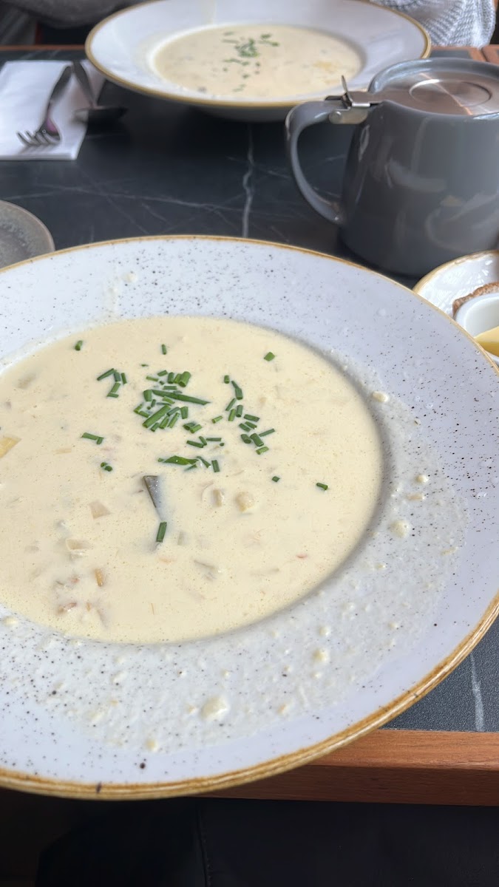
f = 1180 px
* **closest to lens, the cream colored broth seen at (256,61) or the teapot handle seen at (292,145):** teapot handle
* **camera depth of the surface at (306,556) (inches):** 24.8
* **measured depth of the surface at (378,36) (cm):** 105.4
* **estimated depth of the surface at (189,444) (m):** 0.679
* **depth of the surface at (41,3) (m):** 1.342
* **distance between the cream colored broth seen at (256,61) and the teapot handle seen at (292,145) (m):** 0.266
